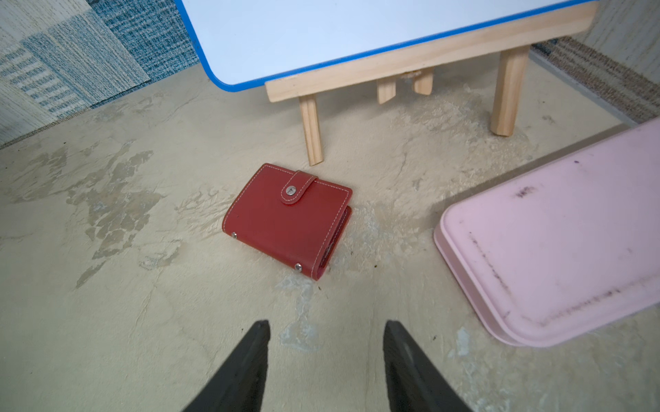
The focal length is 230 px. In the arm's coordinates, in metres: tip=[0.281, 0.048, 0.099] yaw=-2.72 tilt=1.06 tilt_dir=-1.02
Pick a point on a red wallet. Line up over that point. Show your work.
Red wallet: at (287, 215)
Where the gripper would land: (353, 349)
Offset right in the picture ≈ -0.052 m
Offset up in the picture ≈ 0.097 m
Picture right, in the arm's axes = (cos(yaw), sin(yaw)) = (cos(-2.72), sin(-2.72)) = (-0.912, -0.409)
Picture up, in the arm's axes = (-sin(yaw), cos(yaw)) = (0.409, -0.912)
Move = offset right × picture right + offset up × picture up = -0.052 × (-0.912, -0.409) + 0.097 × (0.409, -0.912) = (0.087, -0.067) m
Target = tip + move = (0.281, 0.048) + (0.087, -0.067) = (0.368, -0.019) m
Length of the move = √(0.087² + (-0.067)²) = 0.110 m
Lined up before moving (within 0.02 m)? 0.110 ≥ 0.02, so no
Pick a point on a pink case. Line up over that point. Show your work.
Pink case: at (548, 246)
Where the gripper would land: (353, 349)
Offset right in the picture ≈ 0.129 m
Offset up in the picture ≈ 0.050 m
Picture right, in the arm's axes = (cos(yaw), sin(yaw)) = (cos(-2.72), sin(-2.72)) = (-0.912, -0.409)
Picture up, in the arm's axes = (-sin(yaw), cos(yaw)) = (0.409, -0.912)
Move = offset right × picture right + offset up × picture up = 0.129 × (-0.912, -0.409) + 0.050 × (0.409, -0.912) = (-0.097, -0.098) m
Target = tip + move = (0.281, 0.048) + (-0.097, -0.098) = (0.184, -0.050) m
Length of the move = √((-0.097)² + (-0.098)²) = 0.138 m
Lined up before moving (within 0.02 m)? 0.138 ≥ 0.02, so no
